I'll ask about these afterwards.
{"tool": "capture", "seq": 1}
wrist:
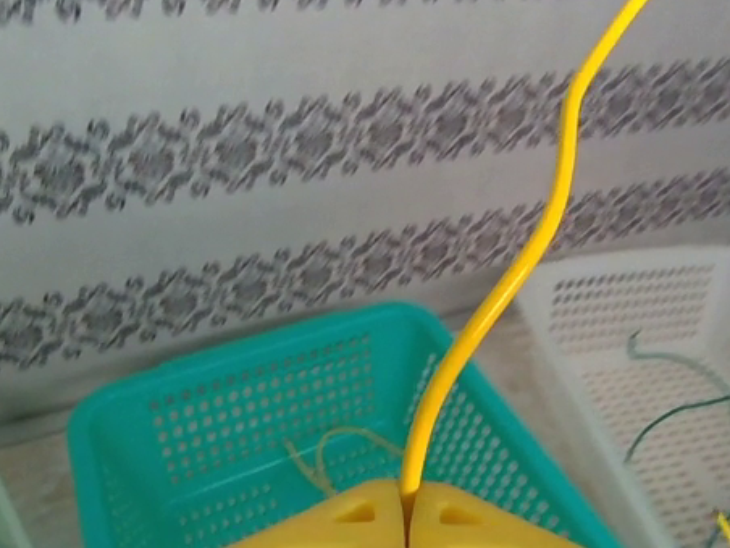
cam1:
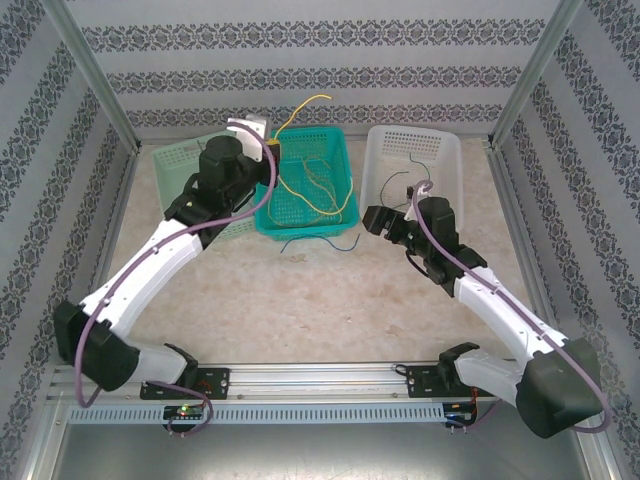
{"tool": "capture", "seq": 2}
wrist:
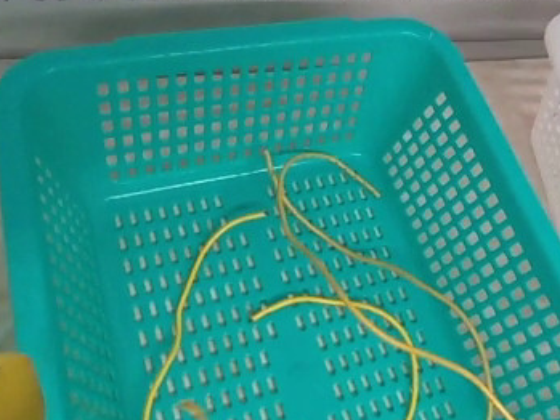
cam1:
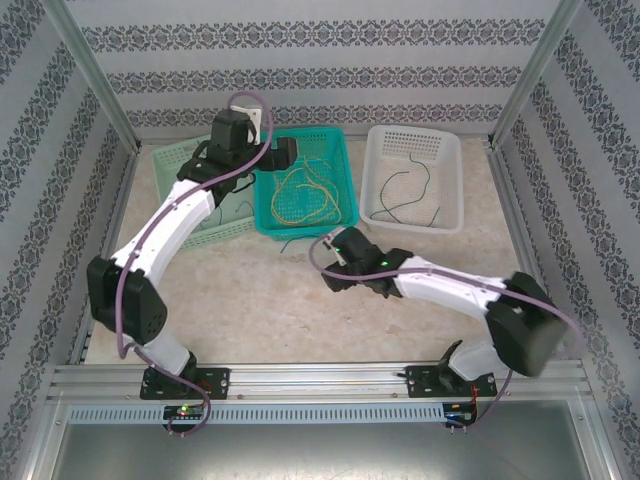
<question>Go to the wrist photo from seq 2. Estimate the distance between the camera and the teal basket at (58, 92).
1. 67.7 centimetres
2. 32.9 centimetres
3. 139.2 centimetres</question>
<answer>2. 32.9 centimetres</answer>
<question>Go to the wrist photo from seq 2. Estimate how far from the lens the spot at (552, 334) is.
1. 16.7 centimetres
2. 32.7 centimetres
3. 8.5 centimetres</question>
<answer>2. 32.7 centimetres</answer>
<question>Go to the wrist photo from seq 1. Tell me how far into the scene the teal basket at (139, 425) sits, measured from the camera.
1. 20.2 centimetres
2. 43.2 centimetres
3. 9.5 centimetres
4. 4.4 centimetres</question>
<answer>2. 43.2 centimetres</answer>
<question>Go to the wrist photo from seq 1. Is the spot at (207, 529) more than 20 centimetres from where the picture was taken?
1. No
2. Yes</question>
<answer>2. Yes</answer>
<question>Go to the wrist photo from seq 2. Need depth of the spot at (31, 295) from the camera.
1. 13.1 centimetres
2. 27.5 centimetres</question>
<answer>2. 27.5 centimetres</answer>
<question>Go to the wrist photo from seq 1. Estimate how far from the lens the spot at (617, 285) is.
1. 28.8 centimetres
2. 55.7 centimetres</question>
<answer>2. 55.7 centimetres</answer>
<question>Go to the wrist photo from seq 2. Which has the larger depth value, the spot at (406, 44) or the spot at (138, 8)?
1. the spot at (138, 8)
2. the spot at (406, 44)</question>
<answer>1. the spot at (138, 8)</answer>
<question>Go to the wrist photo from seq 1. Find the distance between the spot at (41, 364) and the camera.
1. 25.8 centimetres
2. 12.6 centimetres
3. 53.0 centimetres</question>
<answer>3. 53.0 centimetres</answer>
